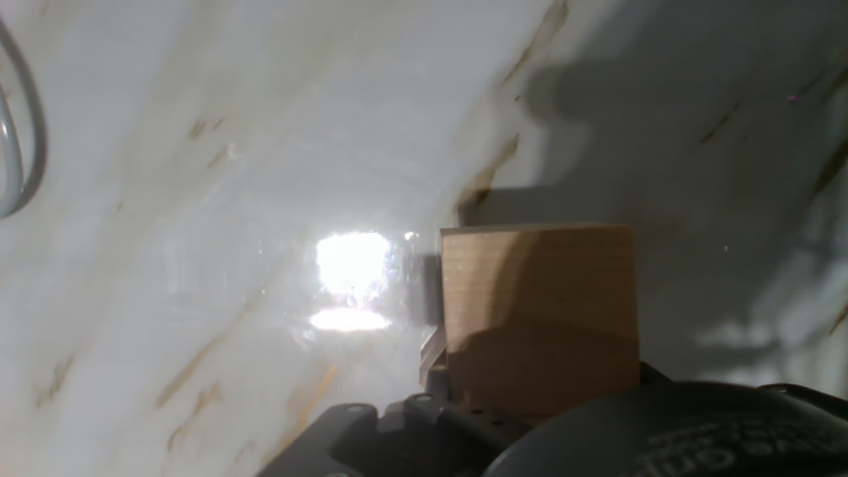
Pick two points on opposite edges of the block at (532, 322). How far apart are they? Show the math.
Real size ≈ 6.0 cm
Edges: (445, 326), (636, 319)
Size in the image = √((636 − 445)² + (326 − 319)²) = 191 px
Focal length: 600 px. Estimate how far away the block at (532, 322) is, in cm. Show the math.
Depth = focal length × real size ÷ size in the image = 600 × 6.0 ÷ 191 = 18.8 cm
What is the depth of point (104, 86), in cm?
29.8
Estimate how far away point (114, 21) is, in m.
0.296
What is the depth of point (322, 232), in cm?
30.3
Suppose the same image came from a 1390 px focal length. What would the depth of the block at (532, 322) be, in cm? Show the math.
Depth = focal length × real size ÷ size in the image = 1390 × 6.0 ÷ 191 = 43.7 cm
